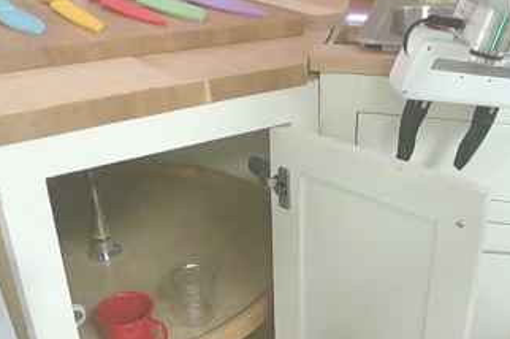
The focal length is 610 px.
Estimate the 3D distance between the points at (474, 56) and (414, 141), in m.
0.125
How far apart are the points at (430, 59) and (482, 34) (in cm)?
6.3
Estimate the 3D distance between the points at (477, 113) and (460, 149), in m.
0.056
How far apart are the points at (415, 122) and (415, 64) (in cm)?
8.3
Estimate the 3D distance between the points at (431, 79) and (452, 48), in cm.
4.2
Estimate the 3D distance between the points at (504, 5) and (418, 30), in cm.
11.2
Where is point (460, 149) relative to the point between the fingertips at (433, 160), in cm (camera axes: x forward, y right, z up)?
1.3, 3.8, 1.6
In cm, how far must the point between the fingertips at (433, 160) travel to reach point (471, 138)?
5.7
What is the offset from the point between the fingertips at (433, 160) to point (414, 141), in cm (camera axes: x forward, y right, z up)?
-4.8, -3.2, 2.0
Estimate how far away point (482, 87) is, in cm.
74.6
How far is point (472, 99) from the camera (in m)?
0.750
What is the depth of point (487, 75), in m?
0.737
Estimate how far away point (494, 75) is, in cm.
74.2
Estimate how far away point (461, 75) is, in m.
0.722
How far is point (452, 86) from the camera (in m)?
0.726
